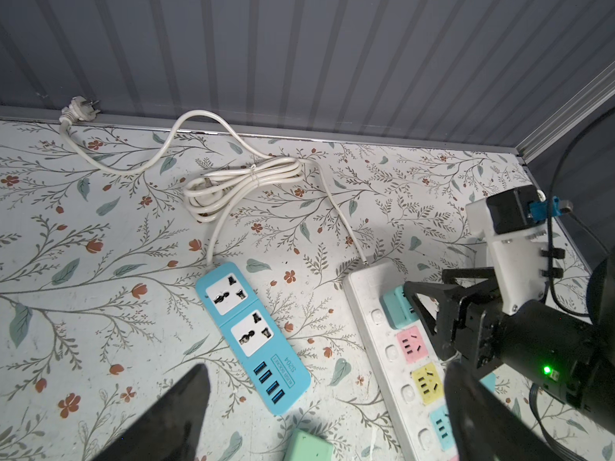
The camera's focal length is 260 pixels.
Operator: How big is the sideways gap from the hand to the light teal plug seen at [309, 447], and which way?
Robot: About 15 millimetres to the left.
Operator: Does the blue USB block seen at [265, 353] lie on the left-hand or right-hand side of the gripper?
Robot: The blue USB block seen at [265, 353]? left.
Operator: Estimate the camera's range to the blue USB block seen at [265, 353].
Robot: It's roughly 276 millimetres from the lens.
Operator: camera image wise should i go up or down to be aiming at the light teal plug seen at [309, 447]
Robot: Go down.
